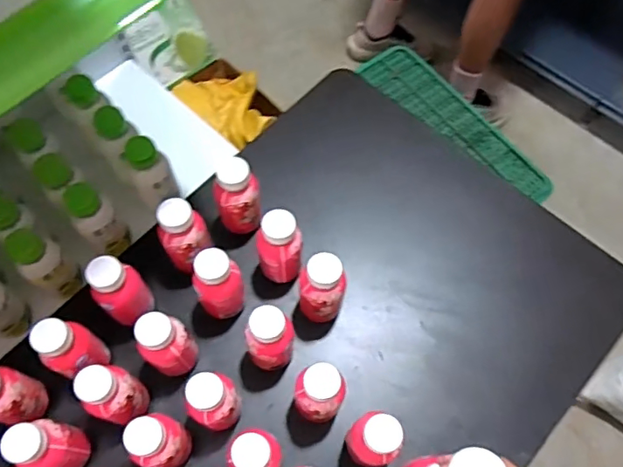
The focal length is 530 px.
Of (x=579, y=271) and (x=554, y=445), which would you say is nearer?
(x=579, y=271)

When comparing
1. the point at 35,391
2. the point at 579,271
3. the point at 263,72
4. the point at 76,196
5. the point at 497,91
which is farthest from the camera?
the point at 263,72

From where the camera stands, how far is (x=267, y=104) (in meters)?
1.46

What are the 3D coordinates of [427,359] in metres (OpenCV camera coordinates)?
(0.158, 0.172, 0.697)

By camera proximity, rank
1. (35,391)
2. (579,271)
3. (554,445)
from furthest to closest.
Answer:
(554,445), (579,271), (35,391)

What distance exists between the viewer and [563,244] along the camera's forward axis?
780 mm

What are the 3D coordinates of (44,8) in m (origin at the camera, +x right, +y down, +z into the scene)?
(-0.210, -0.175, 0.441)

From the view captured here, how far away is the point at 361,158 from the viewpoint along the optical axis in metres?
0.82

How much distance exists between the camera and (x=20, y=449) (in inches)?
20.18

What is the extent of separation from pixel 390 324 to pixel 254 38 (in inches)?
69.44

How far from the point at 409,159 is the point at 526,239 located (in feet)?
0.69

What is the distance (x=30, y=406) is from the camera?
1.953 feet

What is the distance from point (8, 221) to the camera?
68.2cm

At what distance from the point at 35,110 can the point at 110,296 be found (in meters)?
0.38

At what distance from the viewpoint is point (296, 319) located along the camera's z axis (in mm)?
705

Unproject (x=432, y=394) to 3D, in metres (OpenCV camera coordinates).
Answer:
(0.160, 0.216, 0.676)

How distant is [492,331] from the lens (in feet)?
2.40

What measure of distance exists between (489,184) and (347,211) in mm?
222

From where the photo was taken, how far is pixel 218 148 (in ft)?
2.80

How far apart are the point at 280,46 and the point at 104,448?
6.162 feet

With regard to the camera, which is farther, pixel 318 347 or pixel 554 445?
pixel 554 445

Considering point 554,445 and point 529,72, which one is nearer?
point 554,445

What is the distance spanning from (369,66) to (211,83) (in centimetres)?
47.5
